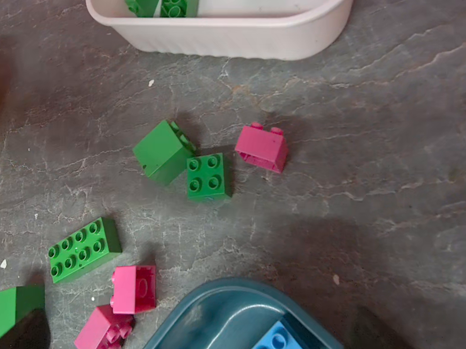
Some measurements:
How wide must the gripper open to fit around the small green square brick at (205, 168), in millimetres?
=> 32 millimetres.
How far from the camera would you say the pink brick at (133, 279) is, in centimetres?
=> 23.1 centimetres.
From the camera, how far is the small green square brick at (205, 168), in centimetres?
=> 24.6 centimetres.
